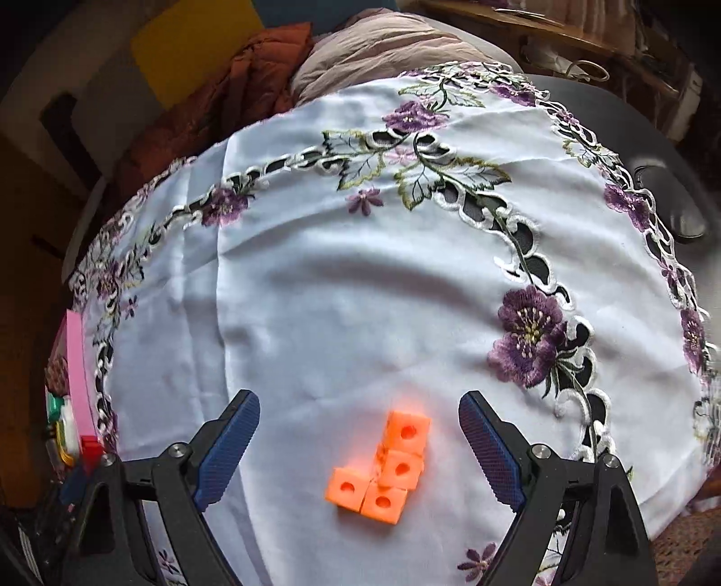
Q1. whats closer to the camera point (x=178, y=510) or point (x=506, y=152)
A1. point (x=178, y=510)

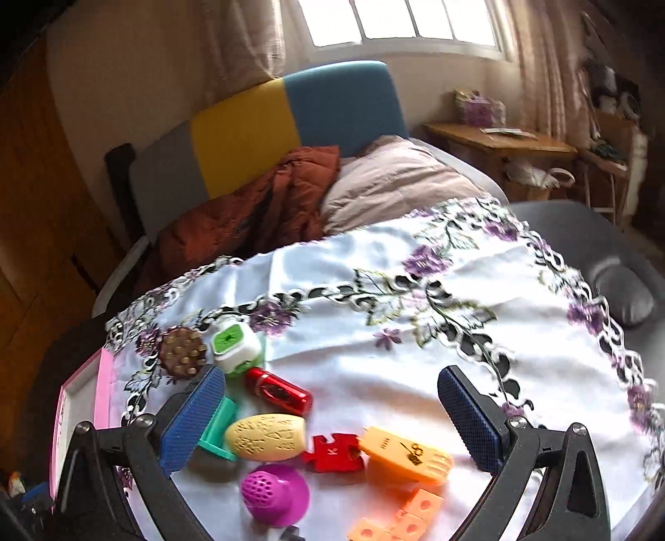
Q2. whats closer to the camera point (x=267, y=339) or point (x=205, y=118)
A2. point (x=267, y=339)

